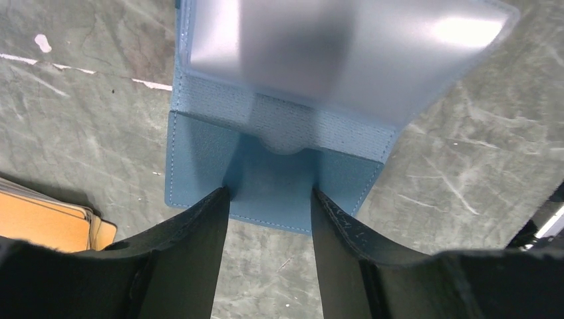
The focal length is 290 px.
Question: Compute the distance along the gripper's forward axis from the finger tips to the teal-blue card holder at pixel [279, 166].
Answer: 0.9 cm

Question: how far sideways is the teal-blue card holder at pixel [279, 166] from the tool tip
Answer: 0.5 cm to the right

